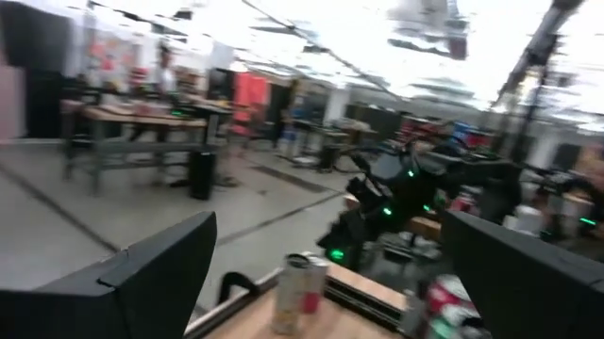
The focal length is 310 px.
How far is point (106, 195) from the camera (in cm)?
308.4
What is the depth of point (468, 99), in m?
4.79
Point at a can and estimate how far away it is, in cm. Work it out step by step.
Location: (290, 291)
Edge pixels: (275, 291), (302, 296)
Size in the image = √((302 − 275)² + (296 − 291)²) = 27 px
Physical size ≈ 5.5 cm
Depth = focal length × physical size ÷ size in the image = 310 × 5.5 ÷ 27 = 63.1 cm
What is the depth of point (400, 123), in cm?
508.4
